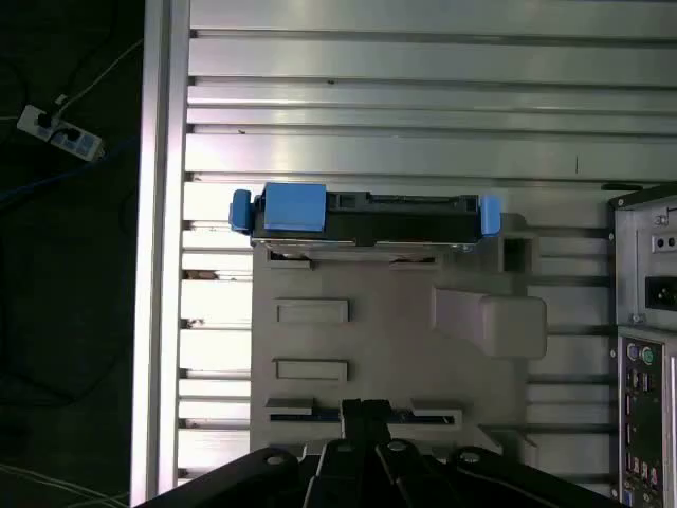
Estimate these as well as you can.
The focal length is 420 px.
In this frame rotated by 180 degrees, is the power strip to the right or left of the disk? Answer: right
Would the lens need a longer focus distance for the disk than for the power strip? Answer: no
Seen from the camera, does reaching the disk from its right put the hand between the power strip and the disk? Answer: no
